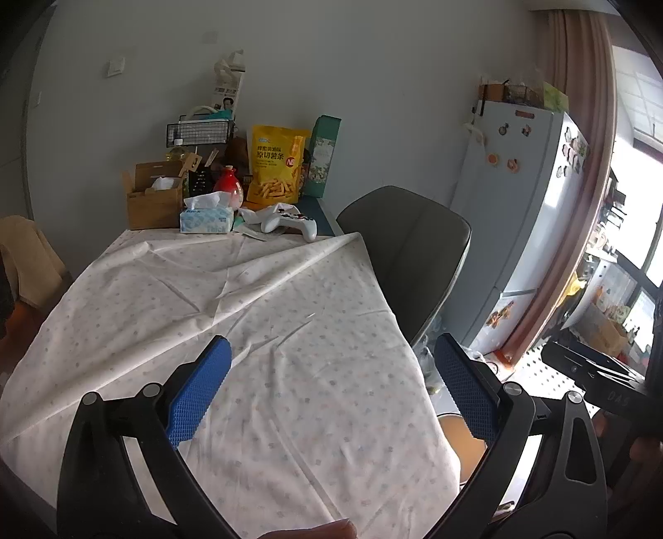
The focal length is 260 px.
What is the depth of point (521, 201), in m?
0.83
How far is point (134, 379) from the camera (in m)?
0.24
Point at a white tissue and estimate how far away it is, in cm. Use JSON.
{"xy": [219, 199], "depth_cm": 60.9}
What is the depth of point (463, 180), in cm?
115.3
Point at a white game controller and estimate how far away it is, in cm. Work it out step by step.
Location: (300, 221)
Endpoints: (265, 219), (316, 230)
Size in the image = sqrt((316 - 265)**2 + (230 - 219)**2) = 52 px
Real size ~ 14.2 cm
Distance = focal length * real size / size in the image = 260 * 14.2 / 52 = 71.0 cm
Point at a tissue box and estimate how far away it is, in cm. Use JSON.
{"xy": [201, 219], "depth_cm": 58.3}
